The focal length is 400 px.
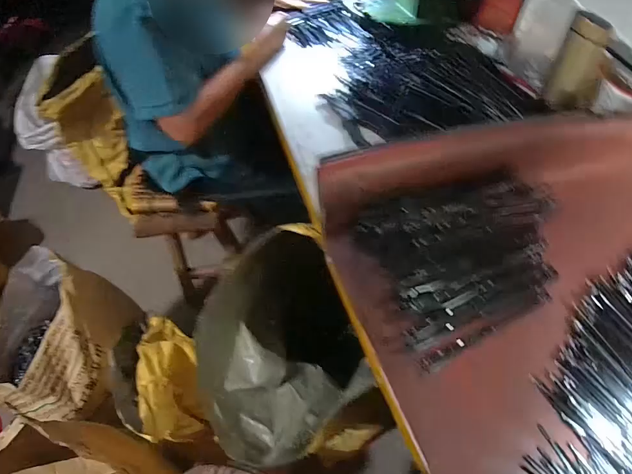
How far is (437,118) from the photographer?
51.3 cm

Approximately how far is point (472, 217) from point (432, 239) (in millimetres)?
59

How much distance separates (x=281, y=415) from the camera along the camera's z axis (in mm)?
507

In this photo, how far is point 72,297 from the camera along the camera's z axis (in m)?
0.68

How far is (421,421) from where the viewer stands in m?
0.35

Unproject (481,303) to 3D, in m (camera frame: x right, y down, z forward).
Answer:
(0.177, 0.069, 0.394)

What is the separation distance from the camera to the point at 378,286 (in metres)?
0.40

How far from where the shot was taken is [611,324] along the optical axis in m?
0.35

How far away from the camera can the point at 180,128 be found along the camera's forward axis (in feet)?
2.22

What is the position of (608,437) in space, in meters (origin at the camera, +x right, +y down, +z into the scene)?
(0.306, 0.208, 0.293)

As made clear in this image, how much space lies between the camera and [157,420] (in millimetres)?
465

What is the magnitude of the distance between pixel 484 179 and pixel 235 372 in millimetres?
405

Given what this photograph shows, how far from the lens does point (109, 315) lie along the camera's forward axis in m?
0.77

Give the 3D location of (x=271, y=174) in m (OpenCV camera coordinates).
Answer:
(-0.095, -0.133, 0.824)
